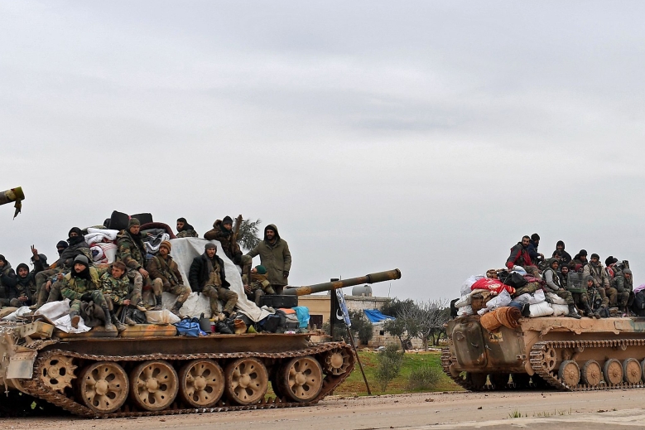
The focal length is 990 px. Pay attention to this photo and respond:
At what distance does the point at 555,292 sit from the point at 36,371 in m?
11.9

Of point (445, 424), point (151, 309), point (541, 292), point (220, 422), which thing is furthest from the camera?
point (541, 292)

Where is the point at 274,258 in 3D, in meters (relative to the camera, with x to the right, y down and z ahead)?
(-0.89, 0.81, 18.25)

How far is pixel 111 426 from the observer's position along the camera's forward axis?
12760mm

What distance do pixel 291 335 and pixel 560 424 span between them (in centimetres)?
761

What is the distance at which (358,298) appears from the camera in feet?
232

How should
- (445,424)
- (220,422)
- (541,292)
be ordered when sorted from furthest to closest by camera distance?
1. (541,292)
2. (220,422)
3. (445,424)

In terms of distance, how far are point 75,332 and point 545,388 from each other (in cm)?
1158

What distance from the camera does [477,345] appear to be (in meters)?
21.2

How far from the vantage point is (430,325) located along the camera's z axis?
61073mm

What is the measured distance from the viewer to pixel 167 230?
56.7 feet

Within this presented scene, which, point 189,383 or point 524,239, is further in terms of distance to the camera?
point 524,239

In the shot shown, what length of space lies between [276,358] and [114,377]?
10.0 feet

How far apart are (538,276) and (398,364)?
13.6 m

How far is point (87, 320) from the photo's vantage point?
1469 centimetres

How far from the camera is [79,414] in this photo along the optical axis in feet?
48.5

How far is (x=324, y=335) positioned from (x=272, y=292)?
1.29 m

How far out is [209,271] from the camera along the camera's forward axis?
16538 mm

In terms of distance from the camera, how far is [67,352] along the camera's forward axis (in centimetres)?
1435

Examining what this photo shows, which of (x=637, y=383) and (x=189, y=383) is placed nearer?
(x=189, y=383)

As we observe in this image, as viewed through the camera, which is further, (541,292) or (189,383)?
(541,292)

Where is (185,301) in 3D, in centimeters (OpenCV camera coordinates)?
(-225, 141, 1615)

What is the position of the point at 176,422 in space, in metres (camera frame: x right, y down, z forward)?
(-1.94, 2.77, 13.13)
